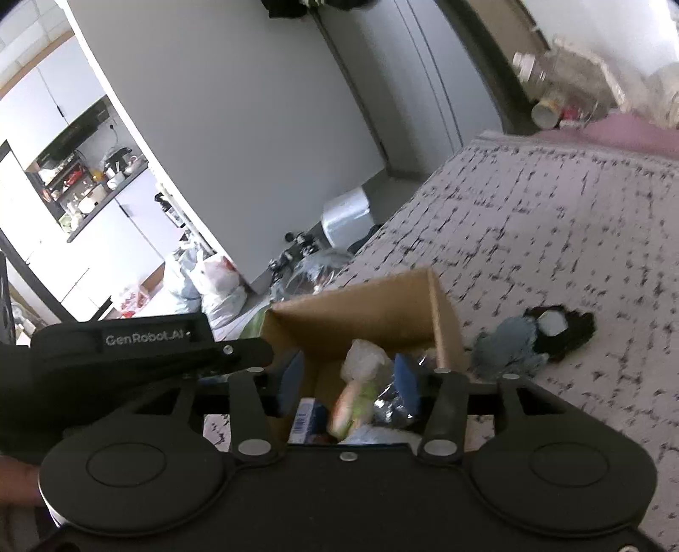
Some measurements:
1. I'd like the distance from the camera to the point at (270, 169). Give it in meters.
1.233 meters.
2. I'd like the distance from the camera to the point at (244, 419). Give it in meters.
0.065 meters.
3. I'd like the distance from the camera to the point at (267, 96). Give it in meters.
1.108 meters.
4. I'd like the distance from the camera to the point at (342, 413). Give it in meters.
0.218 meters.
